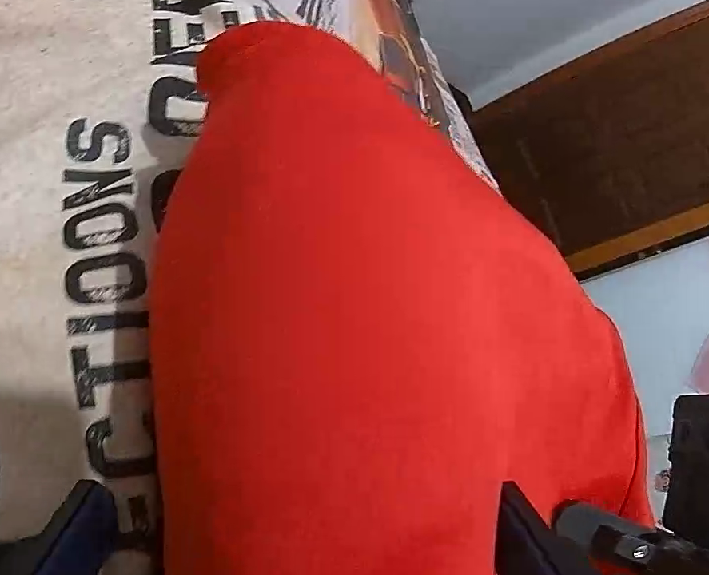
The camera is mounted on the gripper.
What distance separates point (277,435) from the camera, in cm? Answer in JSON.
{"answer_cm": 8.0}

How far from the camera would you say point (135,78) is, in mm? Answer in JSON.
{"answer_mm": 156}

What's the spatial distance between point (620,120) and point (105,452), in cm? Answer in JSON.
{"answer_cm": 207.8}

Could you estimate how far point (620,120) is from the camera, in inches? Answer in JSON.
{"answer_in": 66.2}

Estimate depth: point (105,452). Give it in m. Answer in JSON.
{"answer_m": 0.098}

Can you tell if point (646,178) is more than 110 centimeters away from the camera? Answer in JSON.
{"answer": true}

